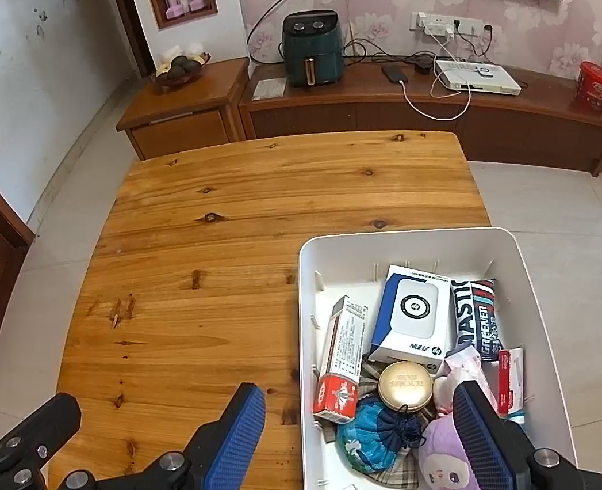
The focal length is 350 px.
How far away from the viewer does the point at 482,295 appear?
0.36 metres

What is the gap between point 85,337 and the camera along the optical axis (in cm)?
45.3

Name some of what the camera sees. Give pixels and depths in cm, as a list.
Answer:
- blue pouch (373, 437): 28.6 cm
- red-and-white carton (341, 356): 33.0 cm
- black packet (476, 319): 33.9 cm
- gold round tin (406, 386): 29.9 cm
- purple plush doll (448, 471): 22.4 cm
- white bin (407, 250): 38.6 cm

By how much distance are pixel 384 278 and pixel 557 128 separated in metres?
1.40

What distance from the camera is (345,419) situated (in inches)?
11.67

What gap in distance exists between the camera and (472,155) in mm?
1428

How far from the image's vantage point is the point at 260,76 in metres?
1.48

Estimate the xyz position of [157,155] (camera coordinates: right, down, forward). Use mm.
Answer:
(-604, -382, 1363)

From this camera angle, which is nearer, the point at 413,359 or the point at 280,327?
the point at 413,359

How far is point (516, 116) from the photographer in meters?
1.21

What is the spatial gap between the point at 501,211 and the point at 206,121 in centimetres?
120.8

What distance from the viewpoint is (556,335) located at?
0.93 meters

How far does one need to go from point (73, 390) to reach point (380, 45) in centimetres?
166.4

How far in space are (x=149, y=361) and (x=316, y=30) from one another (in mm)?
1230

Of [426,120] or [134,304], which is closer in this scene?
[134,304]

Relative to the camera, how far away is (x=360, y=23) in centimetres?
135.6

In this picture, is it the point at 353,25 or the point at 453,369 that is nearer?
the point at 453,369

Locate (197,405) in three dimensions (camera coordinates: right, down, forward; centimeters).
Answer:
(-12.6, 17.8, 37.0)
